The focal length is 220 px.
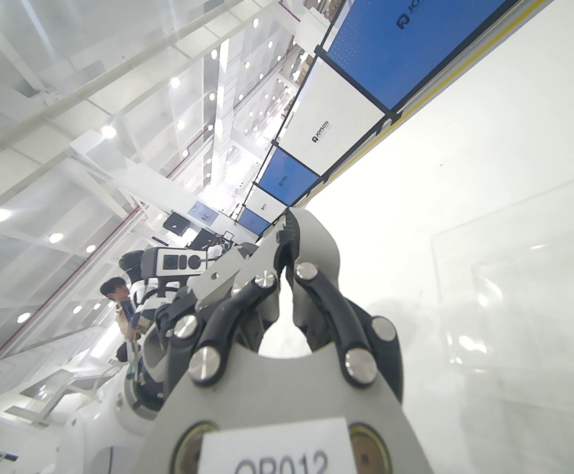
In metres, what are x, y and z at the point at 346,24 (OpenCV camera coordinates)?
(0.452, -1.642, 1.637)

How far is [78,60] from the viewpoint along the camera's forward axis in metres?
3.87

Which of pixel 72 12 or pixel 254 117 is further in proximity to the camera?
pixel 254 117

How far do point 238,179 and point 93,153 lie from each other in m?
4.06

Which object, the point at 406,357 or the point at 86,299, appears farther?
the point at 86,299

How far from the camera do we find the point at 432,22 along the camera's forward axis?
4.840 ft

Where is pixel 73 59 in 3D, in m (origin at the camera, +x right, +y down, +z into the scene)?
(-4.210, -3.234, 3.809)

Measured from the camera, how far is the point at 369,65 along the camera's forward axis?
179.3 cm

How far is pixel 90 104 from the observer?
4.04m

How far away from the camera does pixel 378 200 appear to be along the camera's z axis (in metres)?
0.35

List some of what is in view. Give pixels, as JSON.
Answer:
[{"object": "clear plastic sheet", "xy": [502, 278]}]

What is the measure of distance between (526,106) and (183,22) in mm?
7336

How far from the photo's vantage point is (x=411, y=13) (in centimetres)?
147.1

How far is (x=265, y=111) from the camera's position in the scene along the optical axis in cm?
717.2

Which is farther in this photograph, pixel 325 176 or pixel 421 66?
pixel 325 176

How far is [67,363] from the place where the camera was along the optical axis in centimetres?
570.7

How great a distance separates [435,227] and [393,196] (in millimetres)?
109

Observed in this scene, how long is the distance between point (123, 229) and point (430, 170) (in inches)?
315.63
